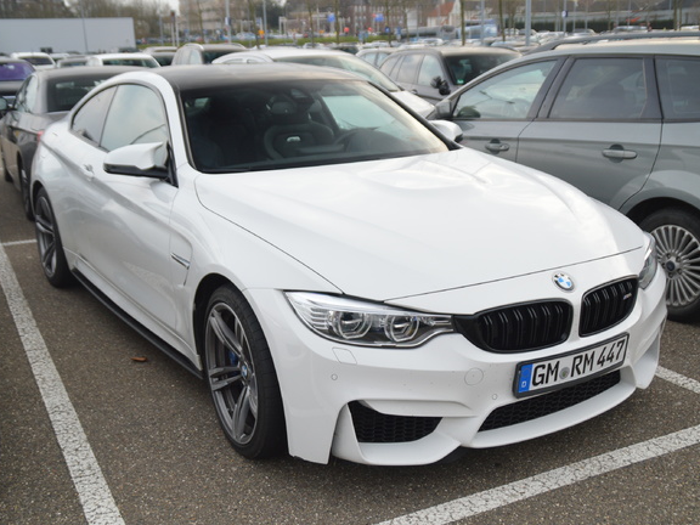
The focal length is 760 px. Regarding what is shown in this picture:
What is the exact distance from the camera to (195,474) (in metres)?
3.01

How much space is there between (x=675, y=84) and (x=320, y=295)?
3067 mm

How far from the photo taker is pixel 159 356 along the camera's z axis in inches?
167

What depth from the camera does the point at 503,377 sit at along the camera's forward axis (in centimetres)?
261

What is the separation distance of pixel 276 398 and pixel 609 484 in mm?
1300

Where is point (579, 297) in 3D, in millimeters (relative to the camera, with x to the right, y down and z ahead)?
(829, 125, 2738)

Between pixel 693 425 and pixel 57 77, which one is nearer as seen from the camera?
pixel 693 425

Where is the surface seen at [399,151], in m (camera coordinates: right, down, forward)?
(0.26, -0.60, 4.06)

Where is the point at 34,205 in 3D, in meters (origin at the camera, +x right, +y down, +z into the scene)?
(-2.38, -0.43, 5.70)

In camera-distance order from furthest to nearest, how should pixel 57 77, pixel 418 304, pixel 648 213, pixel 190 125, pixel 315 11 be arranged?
pixel 315 11 → pixel 57 77 → pixel 648 213 → pixel 190 125 → pixel 418 304

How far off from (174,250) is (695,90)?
125 inches

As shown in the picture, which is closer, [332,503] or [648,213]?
[332,503]

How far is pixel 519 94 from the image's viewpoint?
5654mm

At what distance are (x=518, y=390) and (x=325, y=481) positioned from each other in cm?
84

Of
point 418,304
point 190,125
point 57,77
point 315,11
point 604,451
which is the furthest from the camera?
point 315,11

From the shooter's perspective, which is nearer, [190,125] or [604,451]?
[604,451]

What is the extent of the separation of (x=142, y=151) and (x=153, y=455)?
144 centimetres

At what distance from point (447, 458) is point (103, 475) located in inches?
54.5

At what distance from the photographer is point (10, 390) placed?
3.83 m

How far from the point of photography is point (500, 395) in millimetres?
2636

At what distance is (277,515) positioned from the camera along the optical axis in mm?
2736

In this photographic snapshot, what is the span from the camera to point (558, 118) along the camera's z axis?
5.26 metres

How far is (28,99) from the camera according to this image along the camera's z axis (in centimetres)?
821
